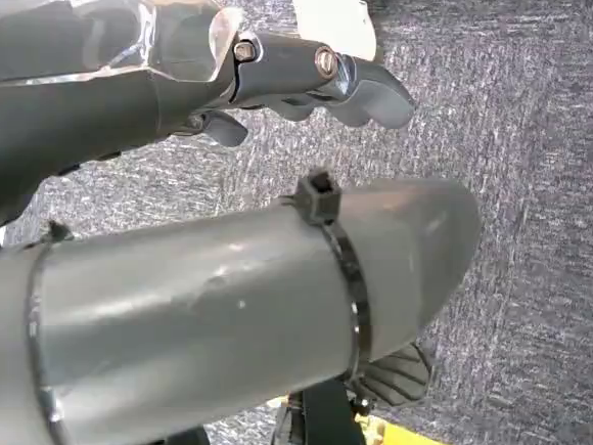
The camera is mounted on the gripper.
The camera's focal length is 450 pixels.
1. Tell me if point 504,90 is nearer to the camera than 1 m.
Yes.
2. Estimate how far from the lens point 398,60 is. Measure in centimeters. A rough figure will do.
69 cm.
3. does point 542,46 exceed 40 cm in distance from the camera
Yes.
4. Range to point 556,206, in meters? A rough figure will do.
0.57 m.
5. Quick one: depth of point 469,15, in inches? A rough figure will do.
26 in.
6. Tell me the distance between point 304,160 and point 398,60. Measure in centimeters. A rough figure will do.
21 cm.
